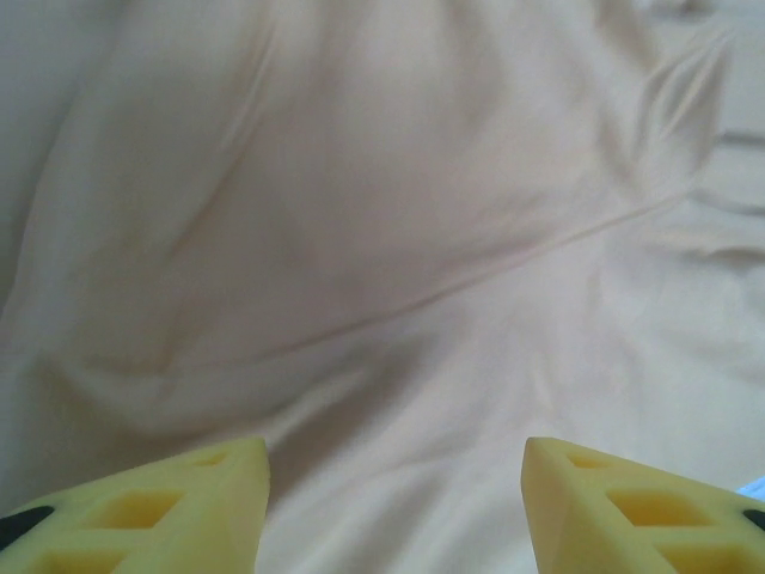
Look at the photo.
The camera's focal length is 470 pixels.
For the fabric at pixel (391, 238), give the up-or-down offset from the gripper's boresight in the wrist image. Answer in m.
up: 0.032 m
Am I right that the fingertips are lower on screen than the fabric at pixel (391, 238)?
yes
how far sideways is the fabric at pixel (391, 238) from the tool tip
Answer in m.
left: 0.001 m
